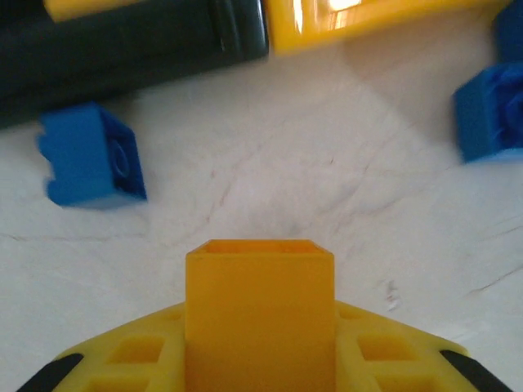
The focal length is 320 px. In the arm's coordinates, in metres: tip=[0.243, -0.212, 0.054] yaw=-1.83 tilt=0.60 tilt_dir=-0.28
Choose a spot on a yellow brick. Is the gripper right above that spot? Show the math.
Yellow brick: at (259, 303)
Where the gripper would land: (259, 318)
Error right in the picture ≈ 0.000 m
Error up in the picture ≈ 0.009 m
Picture right, in the arm's axes = (cos(yaw), sin(yaw)) = (cos(-1.83), sin(-1.83)) = (-0.256, -0.967)
Picture up, in the arm's axes = (-sin(yaw), cos(yaw)) = (0.967, -0.256)
Move = error right × picture right + error up × picture up = 0.000 × (-0.256, -0.967) + 0.009 × (0.967, -0.256) = (0.009, -0.002) m
New position = tip + move = (0.243, -0.212) + (0.009, -0.002) = (0.252, -0.214) m
Length of the move = √(0.009² + (-0.002)²) = 0.009 m
Lined up (within 0.02 m)? 0.009 < 0.02, so yes
